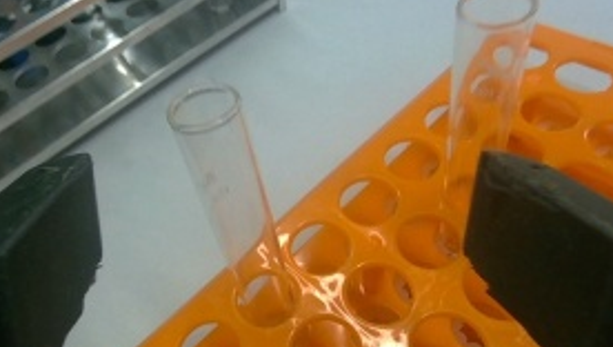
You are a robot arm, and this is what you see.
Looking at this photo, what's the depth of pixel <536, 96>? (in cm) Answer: 17.9 centimetres
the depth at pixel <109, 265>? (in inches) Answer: 8.1 inches
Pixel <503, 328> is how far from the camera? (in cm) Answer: 12.9 centimetres
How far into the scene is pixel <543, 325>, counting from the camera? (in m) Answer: 0.081 metres
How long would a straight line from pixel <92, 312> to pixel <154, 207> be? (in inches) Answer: 2.2 inches
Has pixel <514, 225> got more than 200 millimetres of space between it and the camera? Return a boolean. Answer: false
